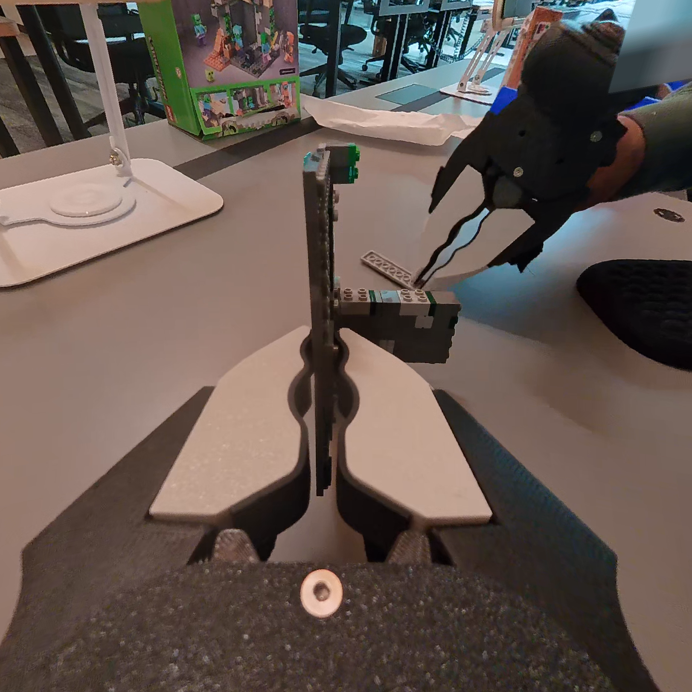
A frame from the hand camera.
depth to point x=126, y=106:
205.6 cm
d_depth(point x=444, y=109, point x=610, y=123):
66.1 cm
point x=75, y=63 distance from viewpoint:
185.2 cm
further back: point x=321, y=28 or point x=549, y=35:
Point x=321, y=28
dist point x=126, y=106 to point x=321, y=28:
192.9 cm
point x=685, y=280 distance from point x=610, y=123:
20.6 cm
